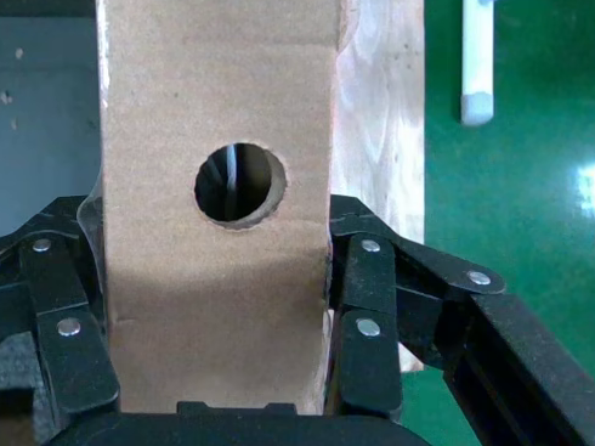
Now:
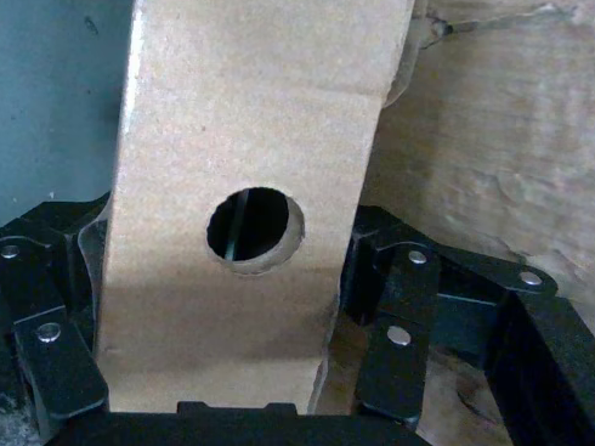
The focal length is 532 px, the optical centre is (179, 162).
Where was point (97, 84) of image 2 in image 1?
[96, 156]
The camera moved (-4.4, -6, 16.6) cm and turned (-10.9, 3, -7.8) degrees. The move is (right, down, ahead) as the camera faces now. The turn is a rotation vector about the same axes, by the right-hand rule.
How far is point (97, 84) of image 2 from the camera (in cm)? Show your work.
Same point in image 1: (96, 156)
Lens distortion: small
With the camera's turn undone = (96, 156) rotated by (10.9, -3, 7.8) degrees = (74, 39)
Parallax in y = 39 − 84 = -45 px
Pixels from centre = 39 − 162 = -123 px
Depth = (focal length × move down − pixels from centre × move ahead) / parallax = (532 × (-6) − (-123) × 16.6) / (-45) = (-3192 − (-2041.8)) / (-45) = -1150.2 / (-45) = 25.6 cm
